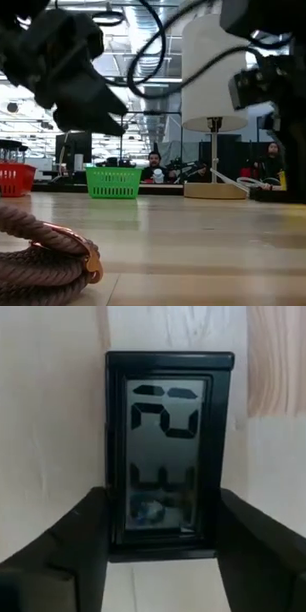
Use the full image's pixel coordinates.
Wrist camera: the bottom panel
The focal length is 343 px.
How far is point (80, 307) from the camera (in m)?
0.103
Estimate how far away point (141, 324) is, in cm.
10.6
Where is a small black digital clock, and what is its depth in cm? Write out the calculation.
Location: (170, 412)
Edges: (166, 559), (169, 352)
Size in pixels = sqrt((169 - 166)^2 + (559 - 352)^2) = 207 px
Physical size: about 6.1 cm
Distance = focal length * physical size / size in pixels = 343 * 6.1 / 207 = 10.1 cm
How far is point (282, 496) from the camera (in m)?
0.125
